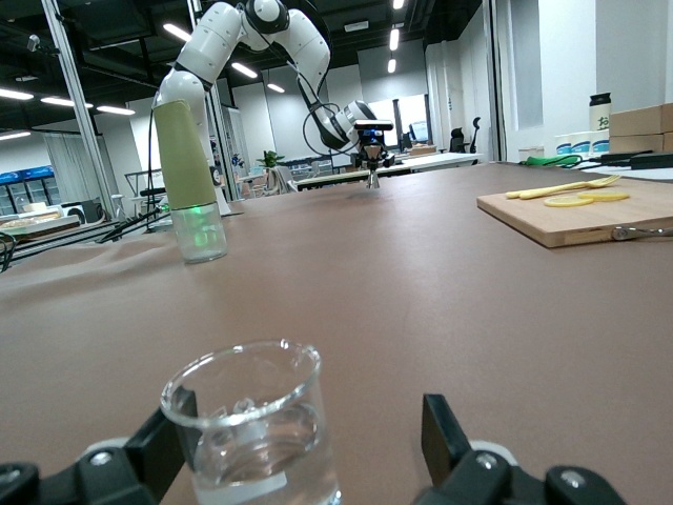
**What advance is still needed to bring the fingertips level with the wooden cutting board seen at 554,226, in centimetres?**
27

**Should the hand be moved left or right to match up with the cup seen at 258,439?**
left

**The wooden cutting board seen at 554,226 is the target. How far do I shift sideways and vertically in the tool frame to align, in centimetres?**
right 24, up 6

